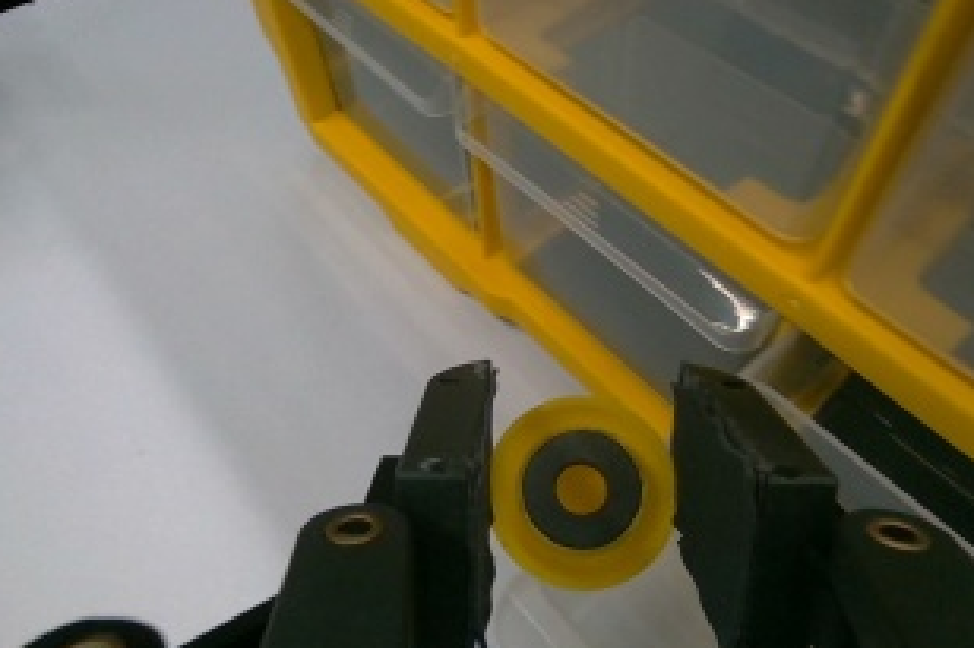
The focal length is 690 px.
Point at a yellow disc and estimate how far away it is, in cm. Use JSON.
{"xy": [596, 567], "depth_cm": 8.4}
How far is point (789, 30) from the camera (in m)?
0.120
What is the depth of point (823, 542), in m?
0.072
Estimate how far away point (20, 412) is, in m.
0.278
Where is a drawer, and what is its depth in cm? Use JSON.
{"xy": [630, 311], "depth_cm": 22.3}
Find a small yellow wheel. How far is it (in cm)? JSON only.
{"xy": [583, 469], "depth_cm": 8.8}
